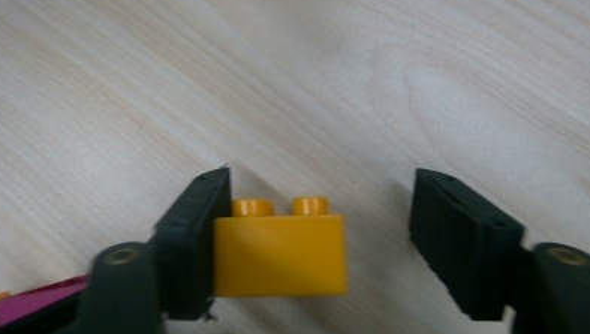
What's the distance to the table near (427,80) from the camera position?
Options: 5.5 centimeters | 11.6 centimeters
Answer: 11.6 centimeters
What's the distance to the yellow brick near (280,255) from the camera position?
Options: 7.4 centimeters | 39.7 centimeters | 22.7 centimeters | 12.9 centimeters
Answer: 7.4 centimeters
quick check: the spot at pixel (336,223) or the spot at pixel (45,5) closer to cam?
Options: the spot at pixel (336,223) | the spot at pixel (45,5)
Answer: the spot at pixel (336,223)
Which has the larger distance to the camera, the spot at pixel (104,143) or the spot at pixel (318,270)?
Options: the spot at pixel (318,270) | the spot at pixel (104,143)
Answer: the spot at pixel (104,143)
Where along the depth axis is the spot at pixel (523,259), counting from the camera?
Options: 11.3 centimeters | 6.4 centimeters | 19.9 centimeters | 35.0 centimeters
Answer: 6.4 centimeters
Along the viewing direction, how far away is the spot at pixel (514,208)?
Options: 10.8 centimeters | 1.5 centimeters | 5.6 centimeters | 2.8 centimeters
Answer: 10.8 centimeters
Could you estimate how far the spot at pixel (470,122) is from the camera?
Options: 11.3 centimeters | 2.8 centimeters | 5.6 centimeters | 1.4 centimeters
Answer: 11.3 centimeters
